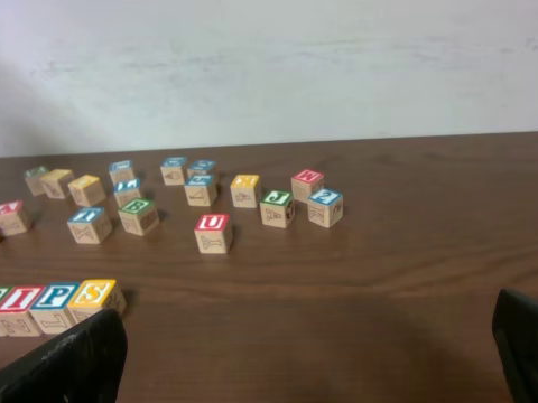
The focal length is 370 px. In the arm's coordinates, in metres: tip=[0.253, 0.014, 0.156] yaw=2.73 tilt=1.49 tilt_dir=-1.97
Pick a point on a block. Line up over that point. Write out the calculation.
Block: pixel (91, 224)
Where the gripper would land: below the image
Gap right in the image: about -0.235 m
Gap up in the image: about 0.264 m
Image right, in the arm's axes = (cos(yaw), sin(yaw)) = (cos(2.73), sin(2.73)) = (-0.916, 0.400)
Image up, in the arm's axes = (-sin(yaw), cos(yaw)) = (-0.400, -0.916)
Move = gap right * image right + gap up * image up = -0.235 * (-0.916, 0.400) + 0.264 * (-0.400, -0.916) = (0.110, -0.336) m
Target = tip + move = (0.253, 0.014) + (0.110, -0.336) = (0.363, -0.322) m
Length of the move = sqrt(0.110^2 + (-0.336)^2) = 0.354 m
Lined up before moving (within 0.02 m)? 0.354 >= 0.02, so no
